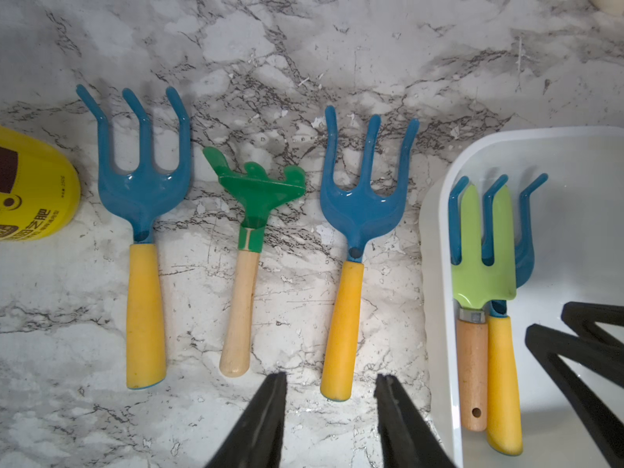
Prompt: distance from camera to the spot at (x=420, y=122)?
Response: Around 22.8cm.

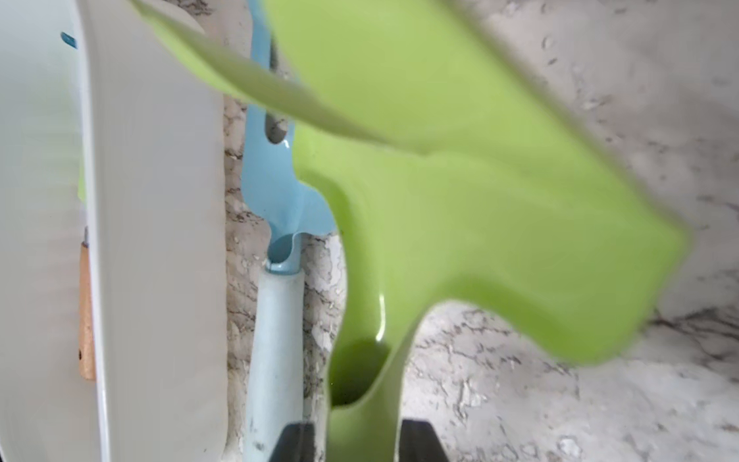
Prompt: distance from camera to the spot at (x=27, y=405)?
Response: Around 25.8cm.

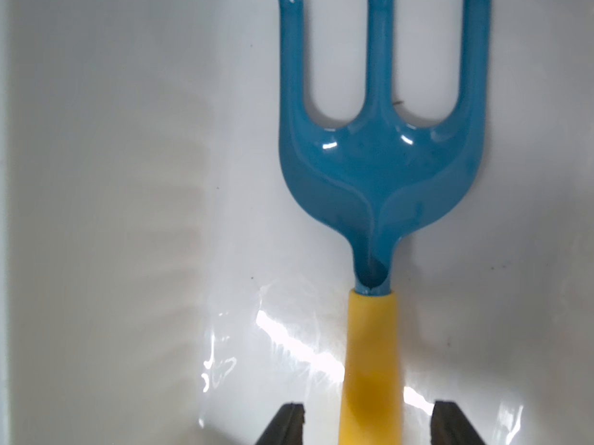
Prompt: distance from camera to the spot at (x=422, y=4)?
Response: Around 10.4cm.

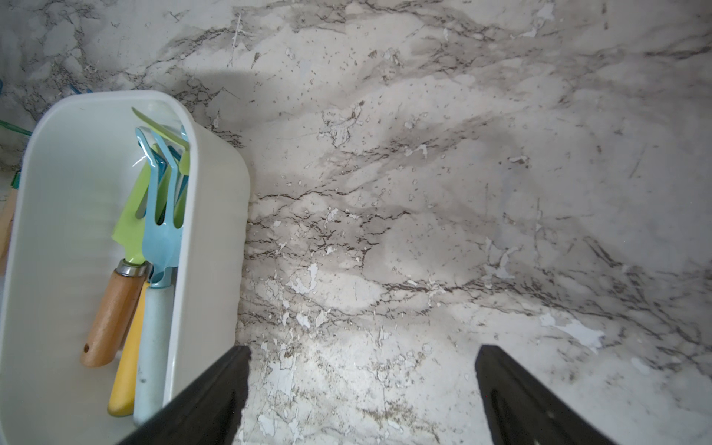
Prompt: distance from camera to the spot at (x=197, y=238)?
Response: Around 14.6cm.

